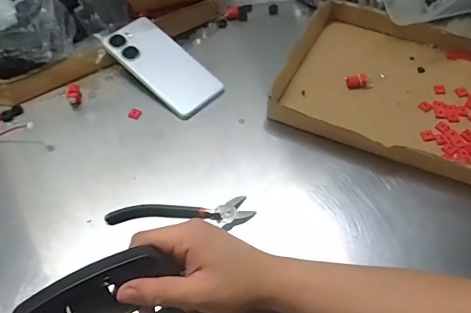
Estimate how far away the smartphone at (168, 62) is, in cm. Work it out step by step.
Edges: (119, 28), (206, 105)
True span across the line of sight ~ 15.1 cm
Span in pixels = sqrt((206 - 119)**2 + (105 - 28)**2) = 116 px
Focal length ~ 410 px
Depth = focal length * true span / span in pixels = 410 * 15.1 / 116 = 53.4 cm
